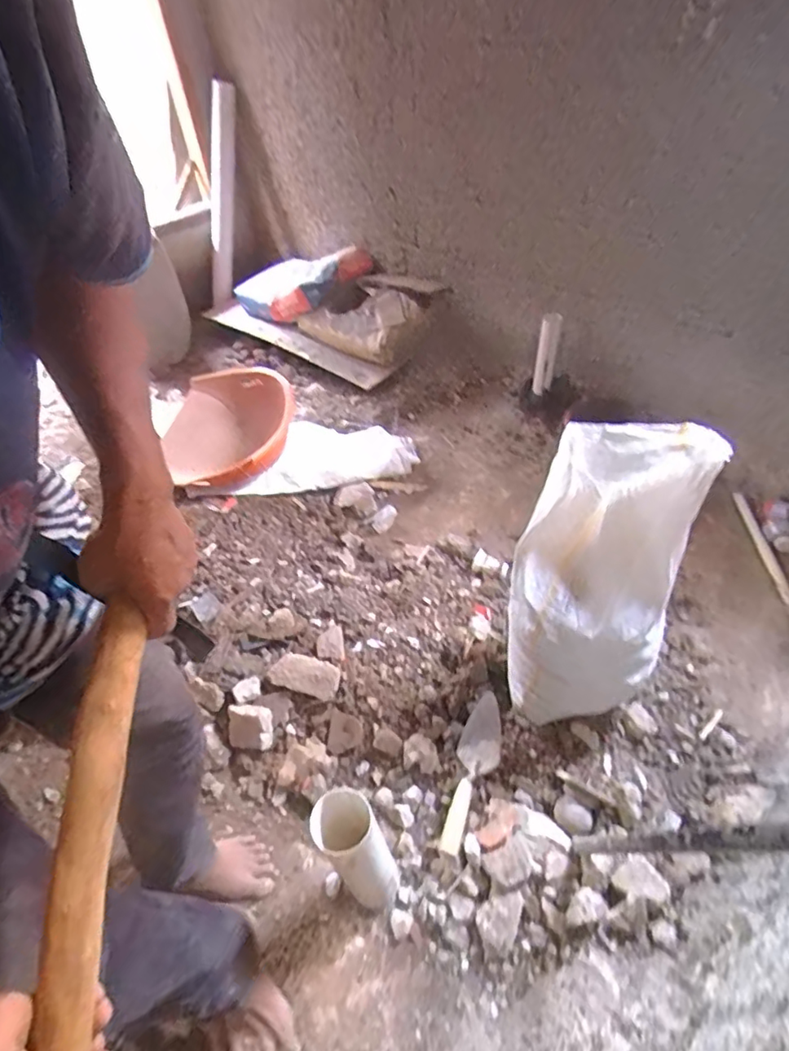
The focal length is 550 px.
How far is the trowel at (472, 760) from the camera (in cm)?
106.4
